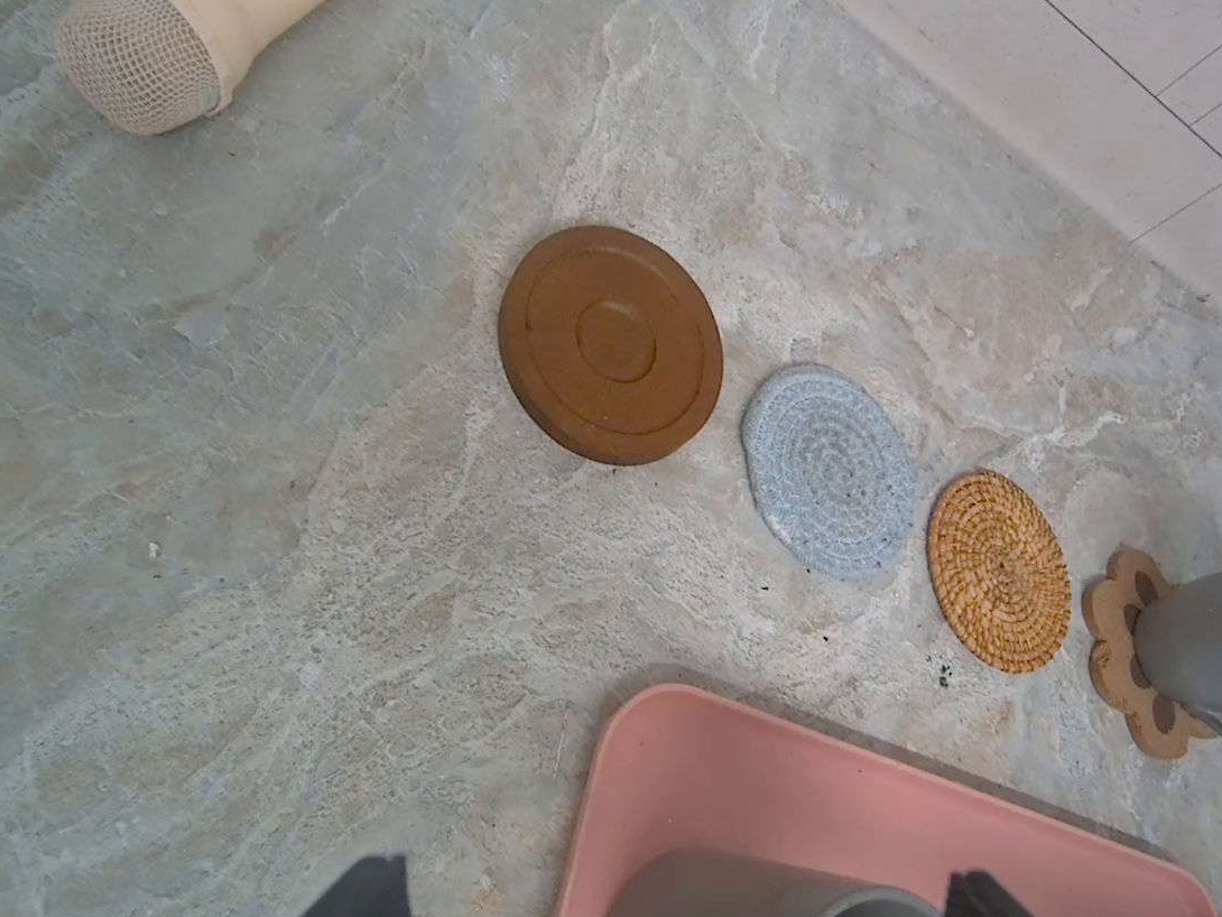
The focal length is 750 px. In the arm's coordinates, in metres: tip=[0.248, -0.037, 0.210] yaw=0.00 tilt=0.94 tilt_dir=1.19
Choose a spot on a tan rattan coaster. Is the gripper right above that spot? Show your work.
Tan rattan coaster: pixel (1000, 575)
Spot straight below the gripper: (413, 812)
Error right in the picture ≈ 0.301 m
Error up in the picture ≈ 0.108 m
Picture right, in the arm's axes = (cos(yaw), sin(yaw)) = (cos(0.00), sin(0.00)) = (1.000, 0.000)
Picture up, in the arm's axes = (-sin(yaw), cos(yaw)) = (0.000, 1.000)
Move = error right × picture right + error up × picture up = 0.301 × (1.000, 0.000) + 0.108 × (0.000, 1.000) = (0.301, 0.108) m
Target = tip + move = (0.248, -0.037) + (0.301, 0.108) = (0.549, 0.071) m
Distance to move = √(0.301² + 0.108²) = 0.320 m
Lined up (within 0.02 m)? 0.320 ≥ 0.02, so no
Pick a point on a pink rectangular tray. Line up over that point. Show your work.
Pink rectangular tray: pixel (709, 776)
Spot straight below the gripper: (413, 812)
Error right in the picture ≈ 0.115 m
Error up in the picture ≈ 0.010 m
Picture right, in the arm's axes = (cos(yaw), sin(yaw)) = (cos(0.00), sin(0.00)) = (1.000, 0.000)
Picture up, in the arm's axes = (-sin(yaw), cos(yaw)) = (0.000, 1.000)
Move = error right × picture right + error up × picture up = 0.115 × (1.000, 0.000) + 0.010 × (0.000, 1.000) = (0.115, 0.010) m
Target = tip + move = (0.248, -0.037) + (0.115, 0.010) = (0.363, -0.027) m
Distance to move = √(0.115² + 0.010²) = 0.115 m
Lined up before the move (within 0.02 m)? 0.115 ≥ 0.02, so no
